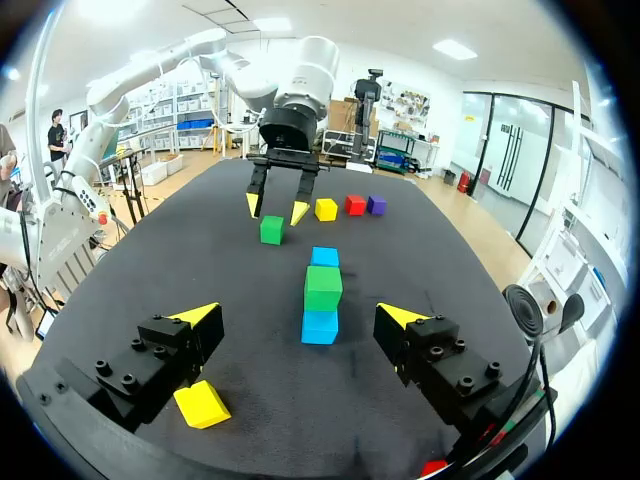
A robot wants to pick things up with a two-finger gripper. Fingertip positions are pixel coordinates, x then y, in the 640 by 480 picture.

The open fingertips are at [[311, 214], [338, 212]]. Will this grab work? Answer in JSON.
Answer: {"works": true}

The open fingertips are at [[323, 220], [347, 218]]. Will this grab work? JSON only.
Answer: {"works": false, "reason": "slips"}

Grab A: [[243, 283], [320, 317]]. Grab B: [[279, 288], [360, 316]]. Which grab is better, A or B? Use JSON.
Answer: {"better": "B", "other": "finger_hits_object"}

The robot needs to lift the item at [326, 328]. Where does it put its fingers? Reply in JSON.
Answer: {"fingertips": [[292, 307], [347, 309]]}

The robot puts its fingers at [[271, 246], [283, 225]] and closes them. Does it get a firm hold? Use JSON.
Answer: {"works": true}

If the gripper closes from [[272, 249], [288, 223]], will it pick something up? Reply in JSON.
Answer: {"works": true}

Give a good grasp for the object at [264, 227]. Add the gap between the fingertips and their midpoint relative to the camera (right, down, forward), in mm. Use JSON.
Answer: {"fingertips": [[256, 231], [289, 236]], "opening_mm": 52, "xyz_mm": [-50, 2, 316]}

